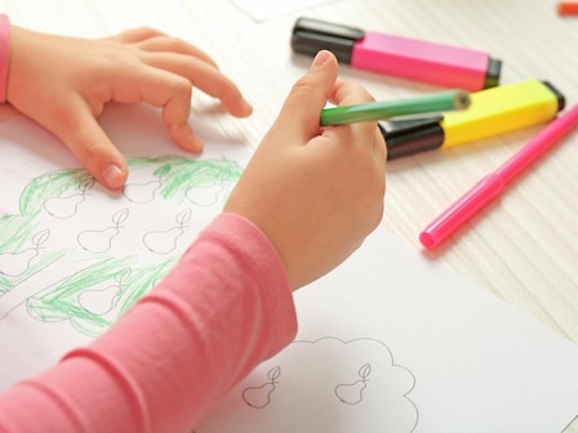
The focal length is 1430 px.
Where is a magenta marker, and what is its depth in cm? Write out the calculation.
Position in the image: (399, 56)
Endpoints: (293, 32), (499, 76)
Span in pixels = sqrt((499 - 293)**2 + (76 - 32)**2) = 211 px
Real span ~ 11.8 cm
Distance from the camera = focal length * real span / span in pixels = 1430 * 11.8 / 211 = 80.0 cm
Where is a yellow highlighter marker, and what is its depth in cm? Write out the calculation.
Position in the image: (476, 119)
Endpoints: (386, 143), (561, 94)
Span in pixels = sqrt((561 - 386)**2 + (143 - 94)**2) = 182 px
Real span ~ 9.7 cm
Distance from the camera = focal length * real span / span in pixels = 1430 * 9.7 / 182 = 76.2 cm
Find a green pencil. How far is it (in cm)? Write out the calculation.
Position in the image: (396, 107)
Endpoints: (321, 117), (468, 98)
Span in pixels = sqrt((468 - 321)**2 + (117 - 98)**2) = 148 px
Real span ~ 5.9 cm
Distance from the camera = focal length * real span / span in pixels = 1430 * 5.9 / 148 = 57.0 cm
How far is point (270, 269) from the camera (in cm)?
60.4
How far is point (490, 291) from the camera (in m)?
0.679
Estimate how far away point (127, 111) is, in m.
0.740
